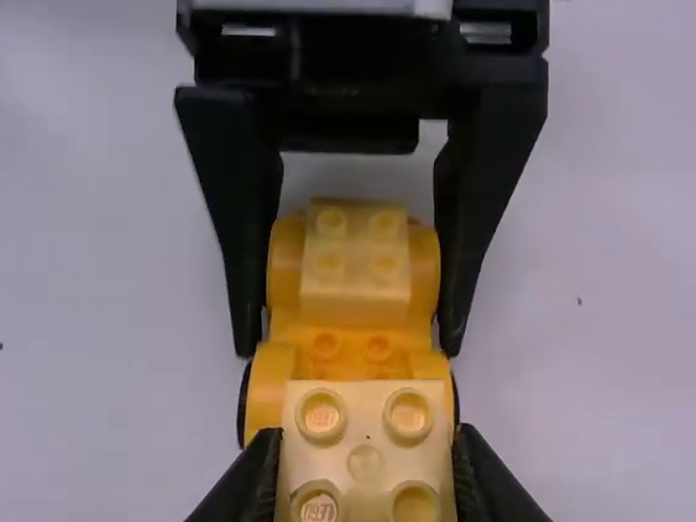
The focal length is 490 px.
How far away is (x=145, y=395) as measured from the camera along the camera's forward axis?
15.8 centimetres

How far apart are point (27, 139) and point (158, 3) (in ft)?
0.410

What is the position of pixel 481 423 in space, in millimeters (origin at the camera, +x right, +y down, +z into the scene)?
(44, 54, 157)

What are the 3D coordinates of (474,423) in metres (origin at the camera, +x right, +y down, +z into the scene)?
(0.042, 0.054, 0.157)

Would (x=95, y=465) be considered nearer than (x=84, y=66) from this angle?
Yes

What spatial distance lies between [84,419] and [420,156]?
170mm

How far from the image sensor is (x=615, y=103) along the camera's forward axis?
26.2cm

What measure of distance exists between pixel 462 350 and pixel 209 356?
3.49 inches

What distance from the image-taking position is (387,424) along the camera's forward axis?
8.8cm

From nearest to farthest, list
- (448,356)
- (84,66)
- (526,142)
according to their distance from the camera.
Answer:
(526,142) → (448,356) → (84,66)

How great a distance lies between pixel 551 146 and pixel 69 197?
0.221 meters

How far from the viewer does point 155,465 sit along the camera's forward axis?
0.476ft

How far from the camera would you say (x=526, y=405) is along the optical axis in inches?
6.32

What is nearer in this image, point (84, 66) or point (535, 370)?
point (535, 370)

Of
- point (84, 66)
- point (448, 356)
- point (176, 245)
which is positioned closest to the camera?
point (448, 356)

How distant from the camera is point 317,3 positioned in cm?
7.5

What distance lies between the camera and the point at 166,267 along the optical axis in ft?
0.612

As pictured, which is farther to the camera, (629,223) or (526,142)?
(629,223)

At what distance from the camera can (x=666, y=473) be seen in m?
0.149

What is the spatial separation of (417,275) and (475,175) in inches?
1.34

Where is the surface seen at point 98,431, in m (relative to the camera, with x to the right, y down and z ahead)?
(-0.078, 0.053, 0.151)

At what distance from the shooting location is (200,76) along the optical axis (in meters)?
0.139

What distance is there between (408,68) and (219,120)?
0.052 m
